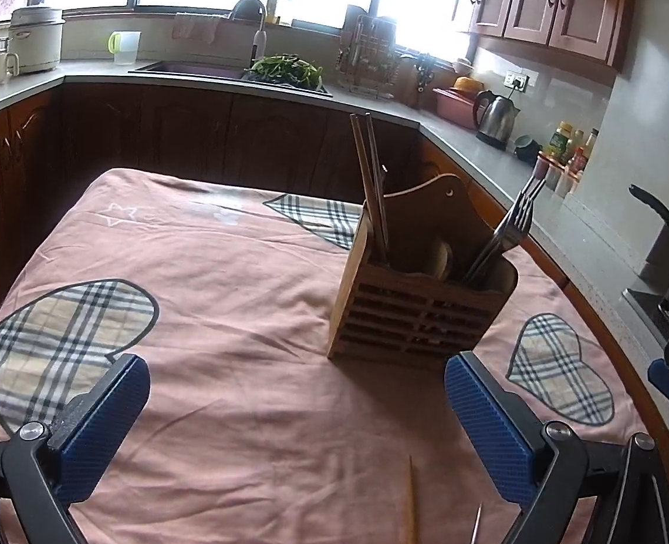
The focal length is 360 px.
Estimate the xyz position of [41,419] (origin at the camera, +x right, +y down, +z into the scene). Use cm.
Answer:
(-21.8, 11.9, 19.3)

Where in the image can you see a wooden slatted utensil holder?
(419, 302)

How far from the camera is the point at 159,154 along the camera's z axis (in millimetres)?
1238

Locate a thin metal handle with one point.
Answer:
(474, 540)

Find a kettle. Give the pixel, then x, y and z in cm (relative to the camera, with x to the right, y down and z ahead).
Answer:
(492, 117), at (69.6, -64.1, 135.0)

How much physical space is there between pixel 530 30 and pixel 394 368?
1.332 meters

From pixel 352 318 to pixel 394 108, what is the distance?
132.1cm

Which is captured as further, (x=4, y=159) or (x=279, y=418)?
(x=4, y=159)

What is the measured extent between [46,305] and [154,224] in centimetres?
19.6

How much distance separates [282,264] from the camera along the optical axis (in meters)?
0.444

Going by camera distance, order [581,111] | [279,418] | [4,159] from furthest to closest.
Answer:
[581,111] → [4,159] → [279,418]

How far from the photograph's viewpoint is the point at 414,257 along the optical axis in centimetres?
33.6

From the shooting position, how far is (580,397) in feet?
1.218

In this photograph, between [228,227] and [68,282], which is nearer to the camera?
[68,282]

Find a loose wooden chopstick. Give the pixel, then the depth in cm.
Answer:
(411,540), 21.2 cm

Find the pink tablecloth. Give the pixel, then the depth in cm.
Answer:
(216, 335), 32.7 cm

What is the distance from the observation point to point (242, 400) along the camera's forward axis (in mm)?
280

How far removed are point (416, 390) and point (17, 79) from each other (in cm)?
164.0

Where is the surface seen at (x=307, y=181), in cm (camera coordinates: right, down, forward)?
(-10.4, -36.0, 141.1)

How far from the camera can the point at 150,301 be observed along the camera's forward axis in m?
0.333

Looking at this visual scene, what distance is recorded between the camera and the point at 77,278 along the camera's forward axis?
31.8 centimetres

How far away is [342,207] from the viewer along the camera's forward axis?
0.611 metres
